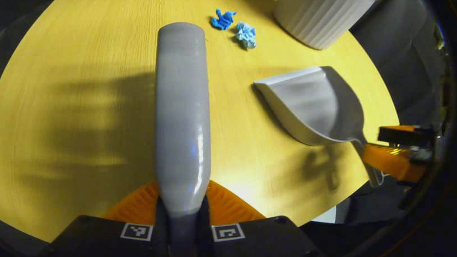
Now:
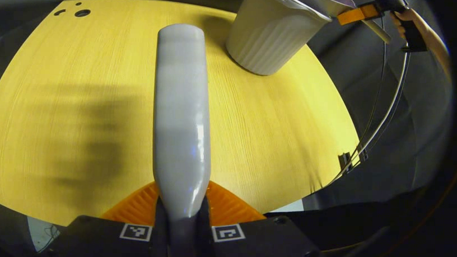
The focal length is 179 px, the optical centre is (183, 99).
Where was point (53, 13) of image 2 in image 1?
out of view
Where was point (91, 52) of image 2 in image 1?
[114, 20]
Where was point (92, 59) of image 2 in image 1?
[116, 26]
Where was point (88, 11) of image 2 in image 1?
out of view
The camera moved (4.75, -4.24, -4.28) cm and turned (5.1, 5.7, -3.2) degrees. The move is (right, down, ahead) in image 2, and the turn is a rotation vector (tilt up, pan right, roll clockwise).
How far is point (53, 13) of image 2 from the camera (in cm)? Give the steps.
In image 1: out of view, so can't triangulate
Estimated depth ≈ 41.1 cm
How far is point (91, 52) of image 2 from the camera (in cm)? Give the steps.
In image 1: (114, 20)
Lens distortion: too large to triangulate
Estimated depth ≈ 35.1 cm
